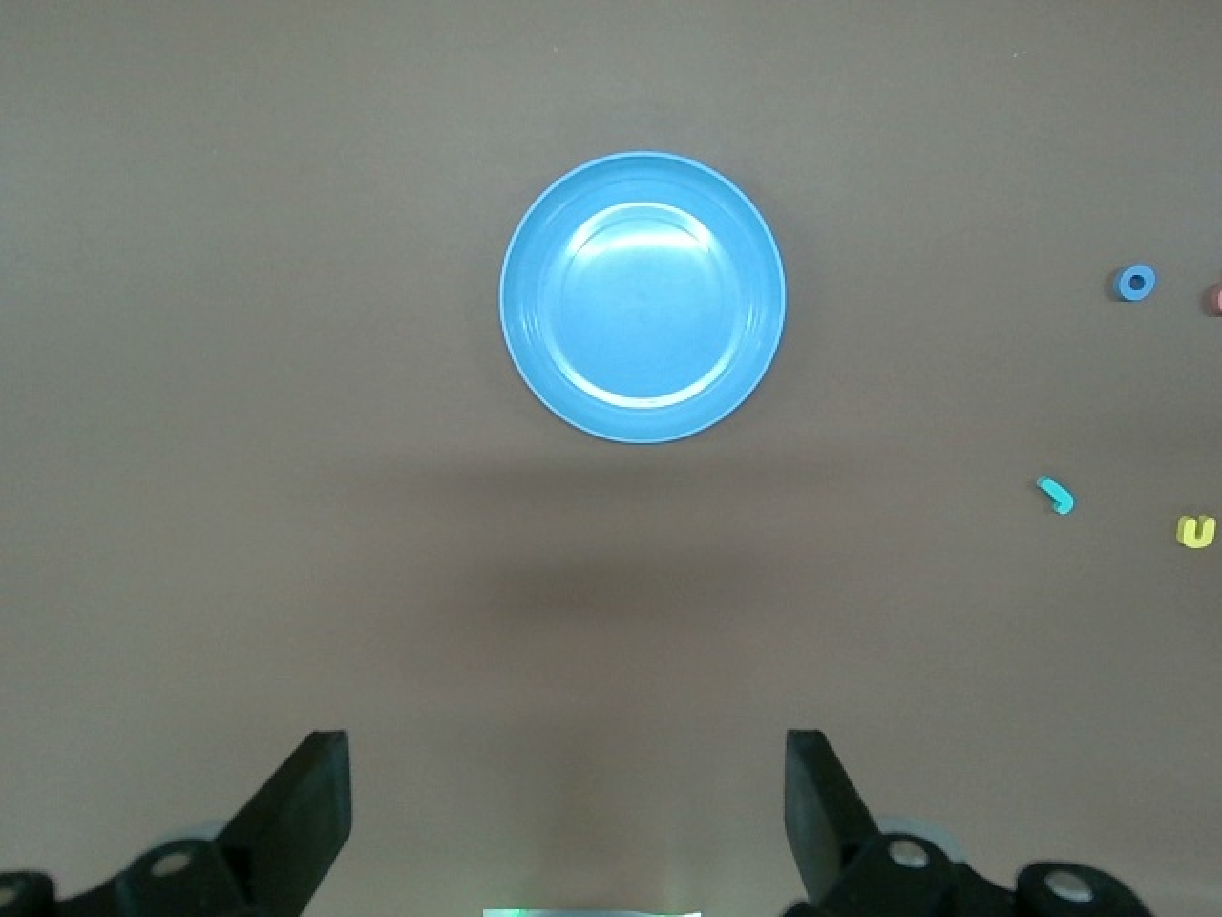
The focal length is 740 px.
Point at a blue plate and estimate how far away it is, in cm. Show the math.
Position in the image: (642, 277)
Edge pixels: (642, 151), (642, 442)
Size in the image = 442 - 151 = 291 px
True size ≈ 19.8 cm
Distance from the camera = focal length · true size / size in the image = 740 · 19.8 / 291 = 50.4 cm
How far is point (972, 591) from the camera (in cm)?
58.2
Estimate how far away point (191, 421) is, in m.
0.558
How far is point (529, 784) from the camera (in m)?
0.625
